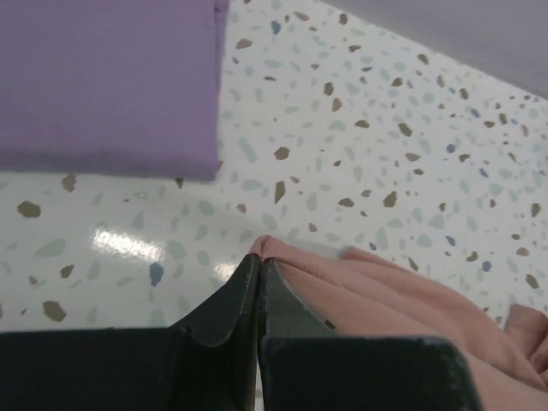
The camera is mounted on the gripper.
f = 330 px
Relative to the camera, the spot at (232, 267) sits at a depth of 326mm.
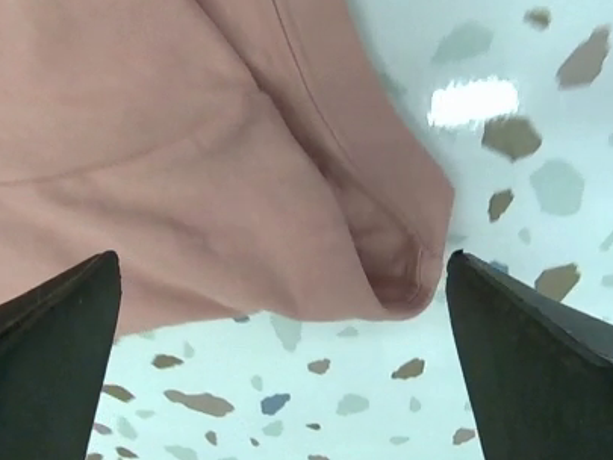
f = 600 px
Relative to the camera, the spot at (65, 428) sits at a depth of 114mm.
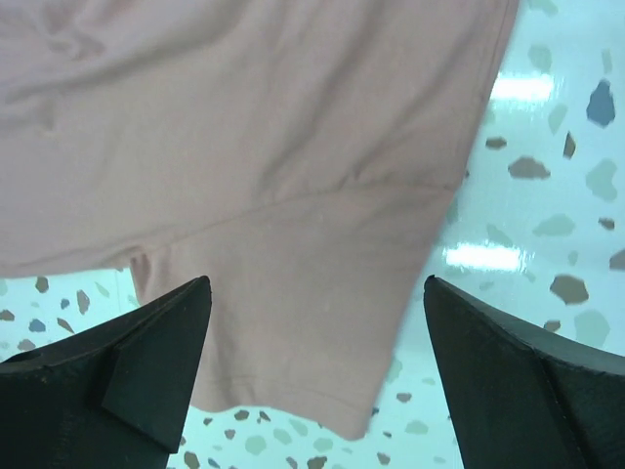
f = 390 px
Relative to the camera, the spot at (410, 341) sits at a depth of 247mm.
